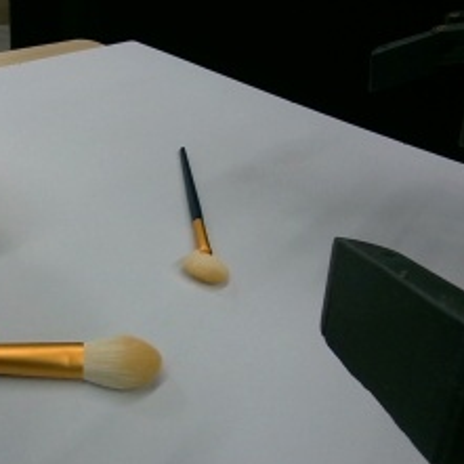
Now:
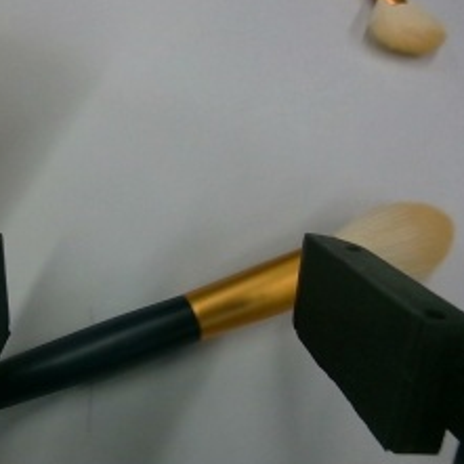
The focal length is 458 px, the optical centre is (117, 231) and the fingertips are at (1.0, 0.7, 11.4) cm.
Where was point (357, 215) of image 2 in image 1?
[106, 335]
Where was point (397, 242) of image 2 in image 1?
[107, 350]
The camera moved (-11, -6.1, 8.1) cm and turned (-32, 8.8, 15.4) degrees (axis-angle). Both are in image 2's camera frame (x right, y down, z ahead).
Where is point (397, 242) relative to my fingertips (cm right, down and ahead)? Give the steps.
In image 1: (107, 350)
Lens distortion: small
With the camera's turn undone = (107, 350) rotated by (32, -8.8, -15.4) degrees = (32, 98)
Parallax in x = 32 - 397 = -365 px
Pixels from centre = 32 - 117 = -85 px
Depth = (focal length * move right - pixels from centre * move ahead) / parallax = (458 * (-11) - (-85) * 8.1) / (-365) = (-5038 - (-688.5)) / (-365) = -4349.5 / (-365) = 11.9 cm
Right of the camera = (x - centre x) * depth / focal length = (397 - 117) * 11.9 / 458 = 7.3 cm
Down from the camera = (y - centre y) * depth / focal length = (242 - 231) * 11.9 / 458 = 0.3 cm
From the fingertips = (right, down, depth) - fingertips = (7.3, 0.3, 11.9) - (1.0, 0.7, 11.4) = (6.3, -0.4, 0.5) cm
Would closing now pinch that exact spot? no
